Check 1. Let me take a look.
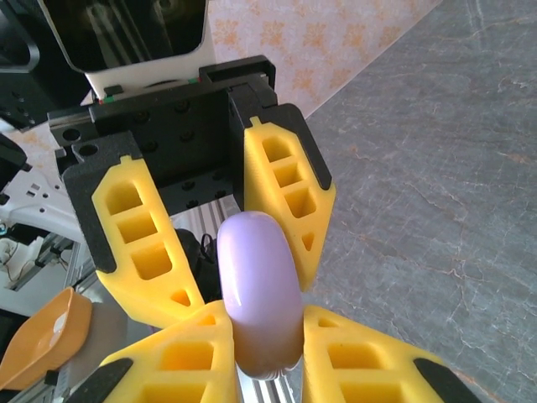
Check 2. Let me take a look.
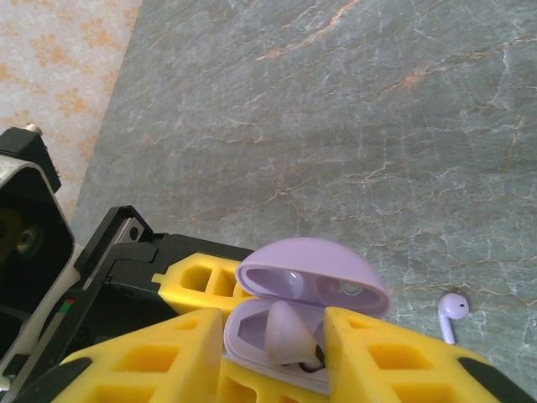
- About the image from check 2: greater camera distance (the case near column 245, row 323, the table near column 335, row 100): the table
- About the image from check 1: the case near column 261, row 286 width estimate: 2 cm
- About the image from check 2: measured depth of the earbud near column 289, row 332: 9 cm
